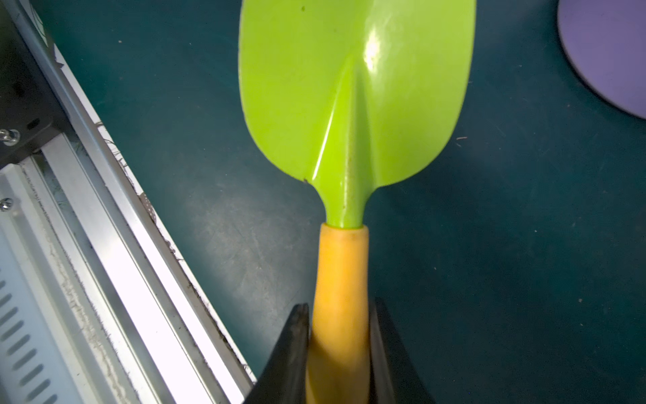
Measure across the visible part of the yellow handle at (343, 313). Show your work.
Real size ≈ 1.9 cm
Edge pixels: (313, 313), (368, 313)
Size in pixels = 368 - 313 = 55 px
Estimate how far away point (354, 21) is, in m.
0.079
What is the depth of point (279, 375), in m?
0.060
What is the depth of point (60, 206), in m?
0.176
